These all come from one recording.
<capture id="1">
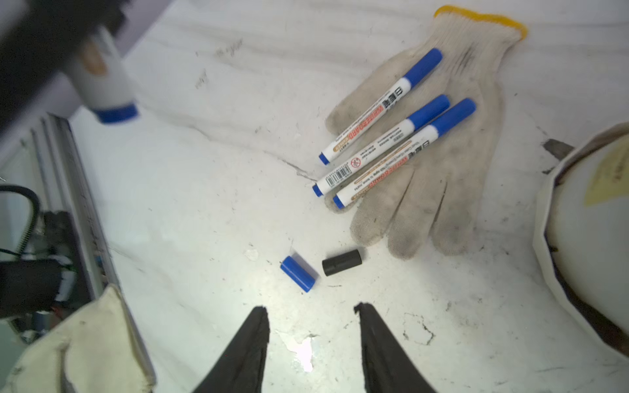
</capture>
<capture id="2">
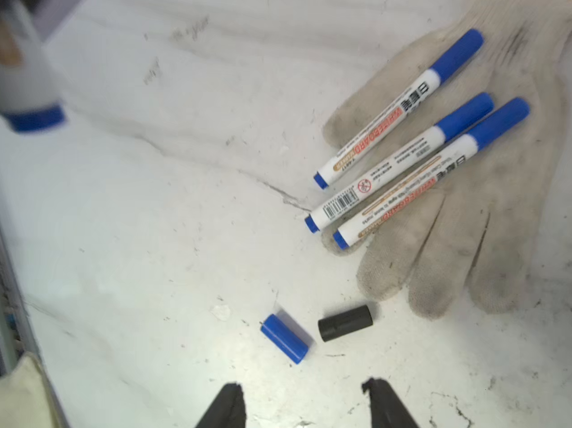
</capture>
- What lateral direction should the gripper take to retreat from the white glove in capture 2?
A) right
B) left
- B
